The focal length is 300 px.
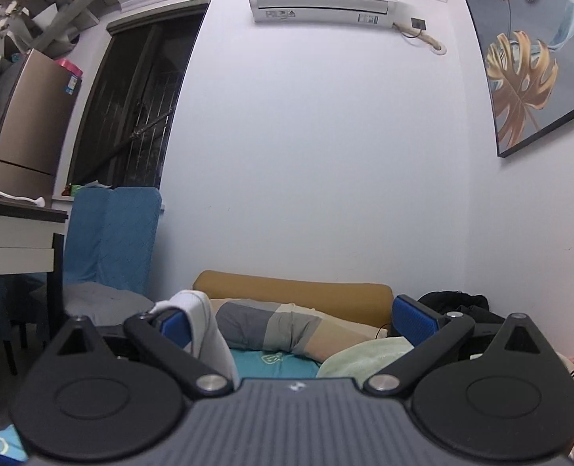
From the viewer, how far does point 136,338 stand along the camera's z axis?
73 millimetres

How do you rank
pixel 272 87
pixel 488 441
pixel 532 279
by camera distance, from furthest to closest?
pixel 272 87 > pixel 532 279 > pixel 488 441

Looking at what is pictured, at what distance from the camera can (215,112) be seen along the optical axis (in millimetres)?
1402

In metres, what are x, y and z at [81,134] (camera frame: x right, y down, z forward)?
(-1.461, -0.687, 1.627)

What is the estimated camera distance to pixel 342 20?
1.315 metres

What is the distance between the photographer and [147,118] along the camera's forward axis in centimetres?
157.5

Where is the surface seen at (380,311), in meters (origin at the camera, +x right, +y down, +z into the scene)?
(0.373, 0.317, 1.118)

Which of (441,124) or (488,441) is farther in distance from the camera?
(441,124)

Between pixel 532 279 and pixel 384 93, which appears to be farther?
pixel 384 93

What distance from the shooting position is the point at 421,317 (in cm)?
10.4

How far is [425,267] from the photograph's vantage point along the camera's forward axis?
3.992ft

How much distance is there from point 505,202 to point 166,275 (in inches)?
60.38

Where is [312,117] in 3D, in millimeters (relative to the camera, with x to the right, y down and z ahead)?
(120, -552, 1330)

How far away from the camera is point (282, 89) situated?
136.0 centimetres

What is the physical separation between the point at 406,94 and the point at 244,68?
2.813 feet

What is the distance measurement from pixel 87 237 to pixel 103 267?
0.840 ft

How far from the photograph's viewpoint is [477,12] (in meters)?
0.863

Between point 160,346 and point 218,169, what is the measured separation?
138.2 centimetres

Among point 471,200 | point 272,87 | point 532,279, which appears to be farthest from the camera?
point 272,87

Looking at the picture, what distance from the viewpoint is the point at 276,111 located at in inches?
53.40

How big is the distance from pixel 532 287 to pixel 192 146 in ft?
5.157

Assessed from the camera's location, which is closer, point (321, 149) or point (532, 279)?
point (532, 279)

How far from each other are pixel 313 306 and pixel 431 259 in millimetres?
574
